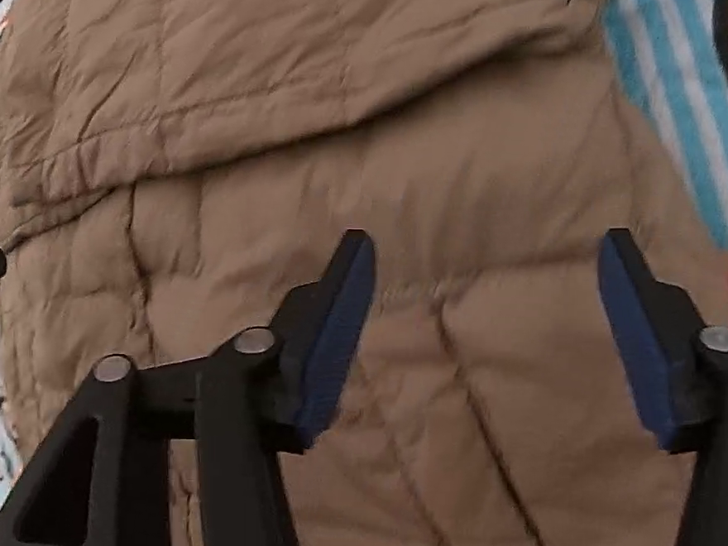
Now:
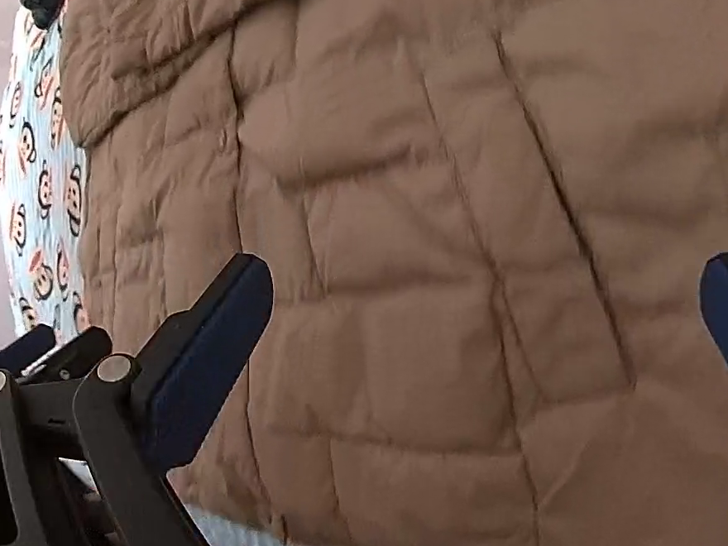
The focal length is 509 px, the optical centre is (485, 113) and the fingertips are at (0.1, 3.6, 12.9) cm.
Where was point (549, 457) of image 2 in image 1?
out of view
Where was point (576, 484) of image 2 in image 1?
out of view
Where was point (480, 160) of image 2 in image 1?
[419, 439]
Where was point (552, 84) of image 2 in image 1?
[502, 380]
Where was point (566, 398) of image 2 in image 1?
out of view
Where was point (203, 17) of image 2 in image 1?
[97, 172]
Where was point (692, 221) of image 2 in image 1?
[645, 516]
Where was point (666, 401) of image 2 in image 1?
out of view
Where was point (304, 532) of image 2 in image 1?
out of view
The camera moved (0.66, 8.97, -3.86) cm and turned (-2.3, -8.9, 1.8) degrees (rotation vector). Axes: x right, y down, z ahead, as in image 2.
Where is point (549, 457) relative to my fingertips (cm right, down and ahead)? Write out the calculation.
Same point in image 1: out of view, so can't triangulate
Depth by eye ≈ 15.9 cm
Right of the camera ≈ 2.4 cm
Down from the camera ≈ 13.0 cm
From the fingertips = (right, down, depth) − fingertips = (2.4, 13.0, 15.9) − (0.1, 3.6, 12.9) = (2.3, 9.4, 3.0) cm
Is that point where the fingertips would close? no
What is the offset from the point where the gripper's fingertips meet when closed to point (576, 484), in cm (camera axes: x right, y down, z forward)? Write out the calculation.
Same point in image 1: out of view, so can't triangulate
Depth by eye ≈ 15.1 cm
Right of the camera ≈ 3.4 cm
Down from the camera ≈ 13.9 cm
From the fingertips = (right, down, depth) − fingertips = (3.4, 13.9, 15.1) − (0.1, 3.6, 12.9) = (3.3, 10.3, 2.2) cm
Is that point where the fingertips would close? no
